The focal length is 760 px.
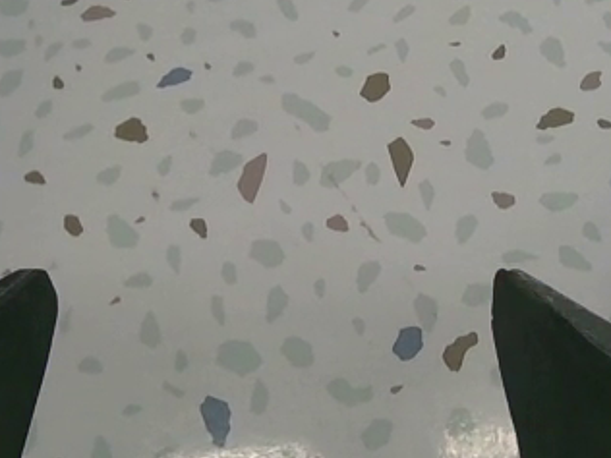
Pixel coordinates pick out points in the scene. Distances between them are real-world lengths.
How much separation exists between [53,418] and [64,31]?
0.221m

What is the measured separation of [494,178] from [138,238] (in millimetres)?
175

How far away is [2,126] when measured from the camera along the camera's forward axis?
0.411 metres

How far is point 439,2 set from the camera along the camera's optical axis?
0.405 metres

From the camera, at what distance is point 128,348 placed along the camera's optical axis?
35.0 cm

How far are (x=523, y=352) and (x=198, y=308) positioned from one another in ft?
0.787

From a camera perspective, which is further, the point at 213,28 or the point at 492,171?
the point at 213,28

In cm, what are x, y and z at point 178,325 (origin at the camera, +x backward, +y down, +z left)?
(-35.1, 4.4, 5.8)

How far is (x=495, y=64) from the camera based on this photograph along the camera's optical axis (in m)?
0.383

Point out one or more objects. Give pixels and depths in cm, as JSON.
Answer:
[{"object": "speckled table", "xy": [261, 80], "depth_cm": 40.0}]

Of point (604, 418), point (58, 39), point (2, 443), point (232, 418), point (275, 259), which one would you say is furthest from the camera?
point (58, 39)

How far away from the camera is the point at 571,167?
35.5 centimetres

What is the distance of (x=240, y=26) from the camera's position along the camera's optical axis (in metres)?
0.417

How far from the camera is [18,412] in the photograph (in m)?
0.133

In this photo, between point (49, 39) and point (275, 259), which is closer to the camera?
point (275, 259)

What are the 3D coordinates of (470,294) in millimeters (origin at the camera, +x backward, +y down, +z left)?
(-338, 29, -73)

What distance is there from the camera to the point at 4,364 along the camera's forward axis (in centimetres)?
12.7

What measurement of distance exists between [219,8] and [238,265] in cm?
15.9
